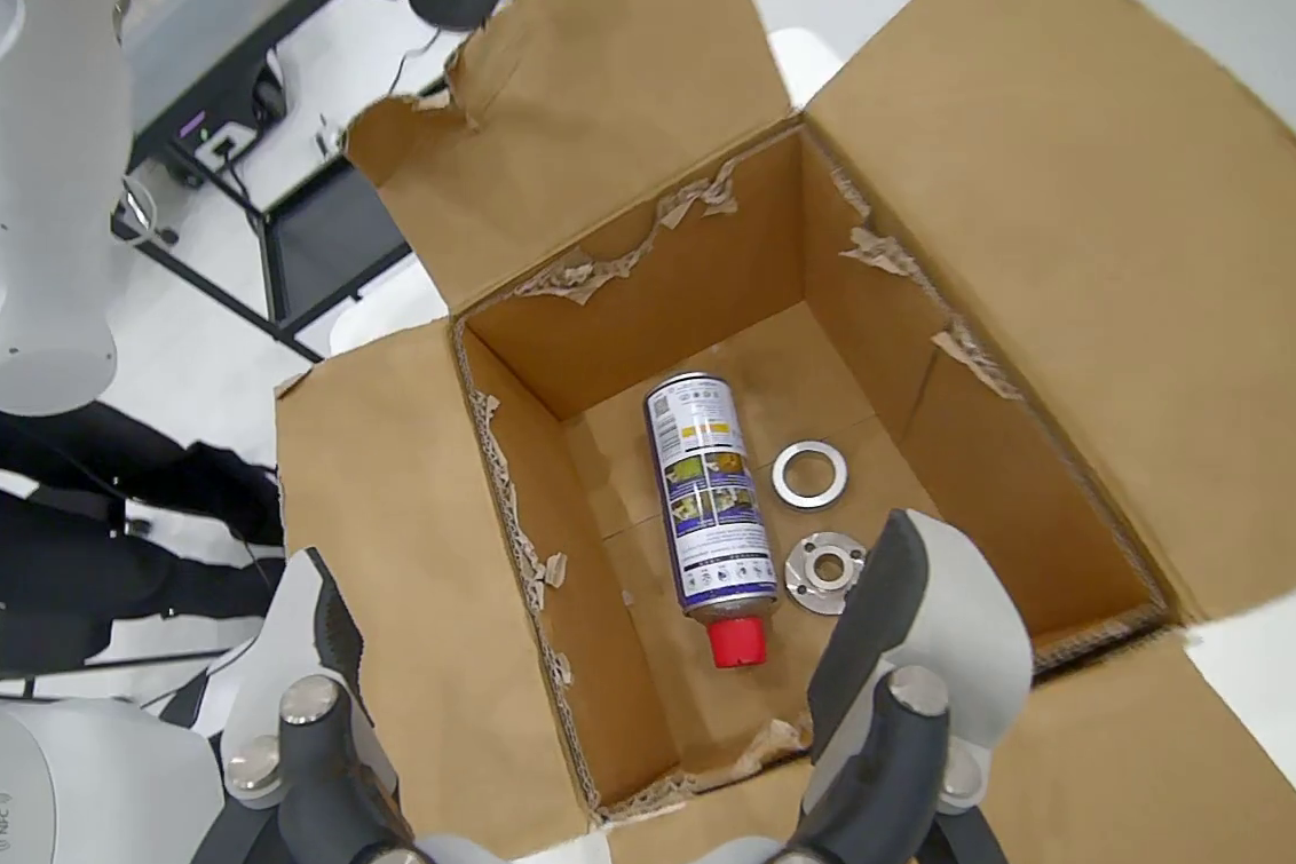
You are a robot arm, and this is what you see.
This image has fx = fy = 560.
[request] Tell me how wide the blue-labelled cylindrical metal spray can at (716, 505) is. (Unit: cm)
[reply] approx. 6.1 centimeters
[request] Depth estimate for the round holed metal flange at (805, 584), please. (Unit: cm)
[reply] approx. 37.4 centimeters
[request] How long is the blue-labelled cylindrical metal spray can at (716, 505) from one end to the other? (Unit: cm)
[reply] approx. 19.7 centimeters
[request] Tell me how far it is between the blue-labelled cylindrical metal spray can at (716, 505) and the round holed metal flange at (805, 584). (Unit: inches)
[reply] approx. 3.3 inches
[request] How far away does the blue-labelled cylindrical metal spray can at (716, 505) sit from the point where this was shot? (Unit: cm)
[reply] approx. 35.6 centimeters
